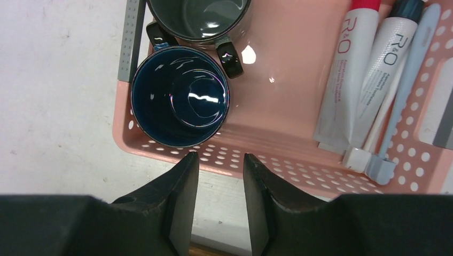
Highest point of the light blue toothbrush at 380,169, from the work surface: 4.7 cm
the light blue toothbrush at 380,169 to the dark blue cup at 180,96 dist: 23.0 cm
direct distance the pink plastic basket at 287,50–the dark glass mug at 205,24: 9.9 cm
